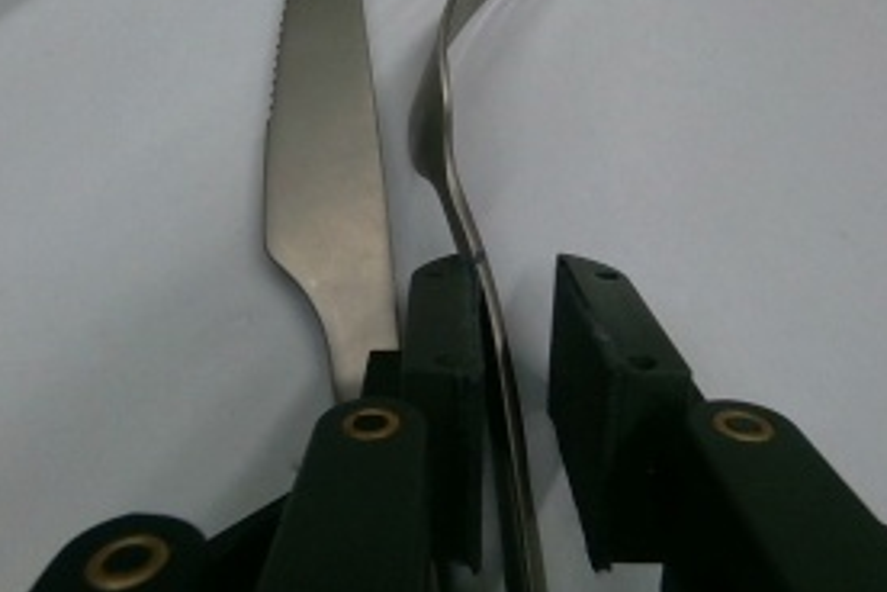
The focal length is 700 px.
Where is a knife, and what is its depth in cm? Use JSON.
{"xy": [326, 239], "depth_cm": 12.1}
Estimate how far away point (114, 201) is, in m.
0.12
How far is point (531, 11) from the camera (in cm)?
14.9
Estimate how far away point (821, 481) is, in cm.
6.1
